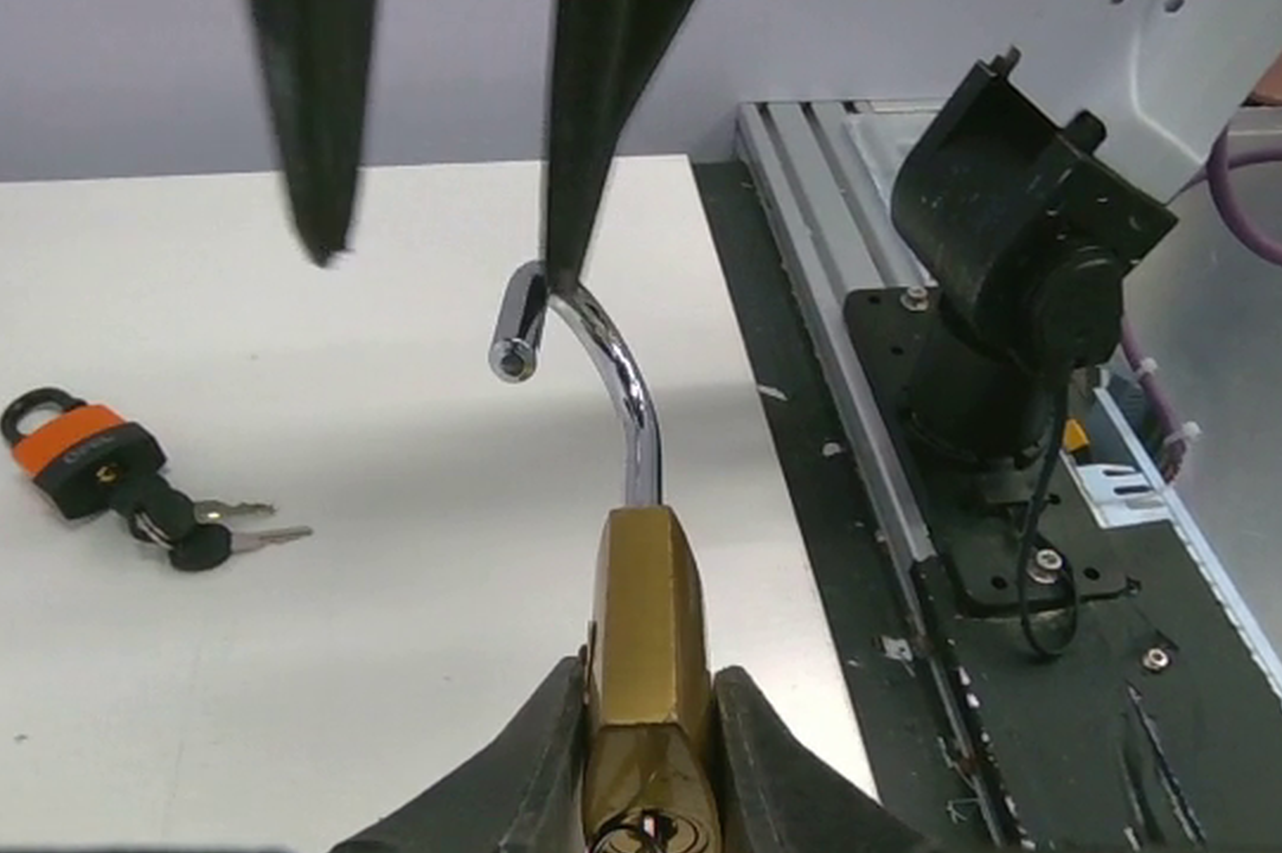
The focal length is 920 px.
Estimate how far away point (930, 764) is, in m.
0.347
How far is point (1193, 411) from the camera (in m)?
0.447
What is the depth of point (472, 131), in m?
0.596
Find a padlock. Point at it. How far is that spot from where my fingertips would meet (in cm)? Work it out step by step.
Where the fingertips would meet: at (649, 679), depth ≈ 14.9 cm
Padlock: at (77, 456), depth ≈ 36.7 cm
Forward = object depth − fingertip depth = 36.7 − 14.9 = 21.8 cm
Right of the fingertips ≈ -23.6 cm
Down from the fingertips ≈ -6.2 cm
Straight-line distance = √(forward² + right² + down²) = √(21.8² + (-23.6)² + (-6.2)²) = 32.7 cm
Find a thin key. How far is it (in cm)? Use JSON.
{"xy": [207, 510], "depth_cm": 37.6}
